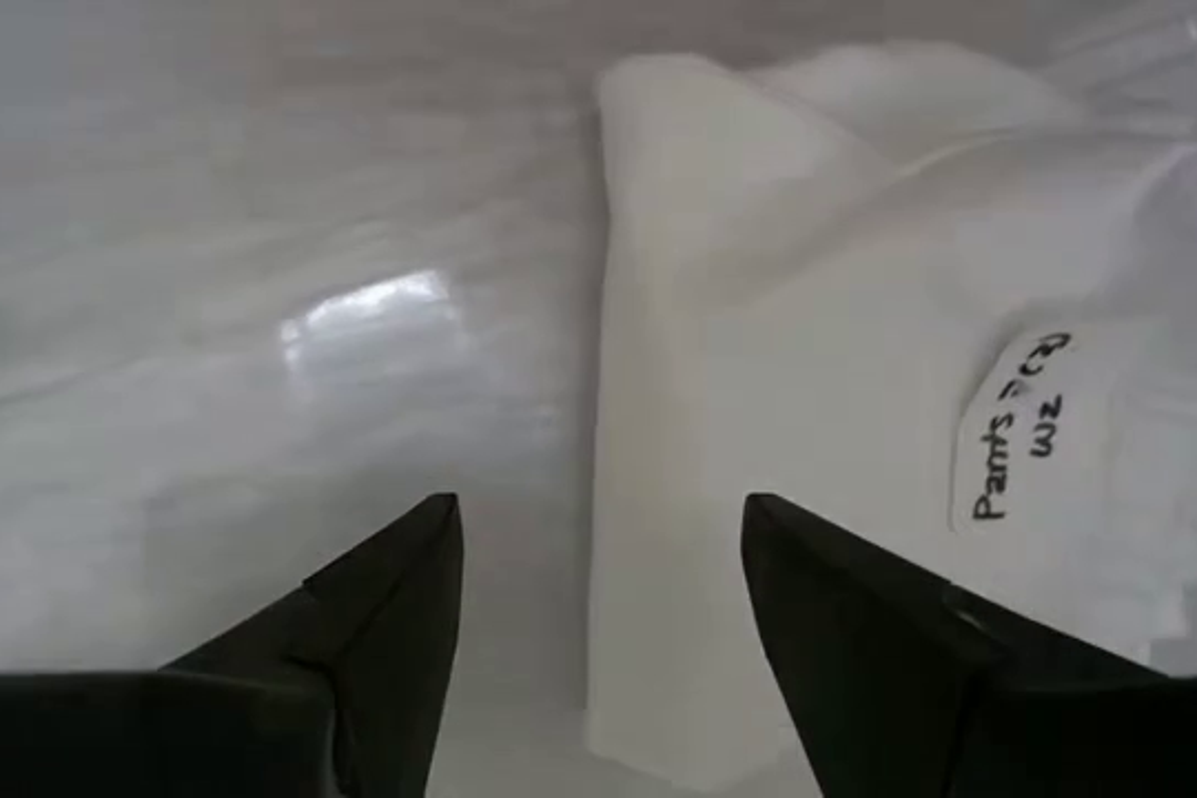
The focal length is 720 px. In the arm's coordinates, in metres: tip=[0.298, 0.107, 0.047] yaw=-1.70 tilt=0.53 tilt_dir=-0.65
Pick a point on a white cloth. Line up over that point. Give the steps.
White cloth: at (876, 200)
Going straight down, the gripper lands at: (511, 515)
Error right in the picture ~ 0.092 m
Error up in the picture ~ 0.078 m
Picture right, in the arm's axes = (cos(yaw), sin(yaw)) = (cos(-1.70), sin(-1.70)) = (-0.129, -0.992)
Picture up, in the arm's axes = (-sin(yaw), cos(yaw)) = (0.992, -0.129)
Move = error right * picture right + error up * picture up = 0.092 * (-0.129, -0.992) + 0.078 * (0.992, -0.129) = (0.066, -0.101) m
Target = tip + move = (0.298, 0.107) + (0.066, -0.101) = (0.364, 0.006) m
Length of the move = sqrt(0.066**2 + (-0.101)**2) = 0.121 m
Lined up to begin with (within 0.02 m)? 0.121 >= 0.02, so no
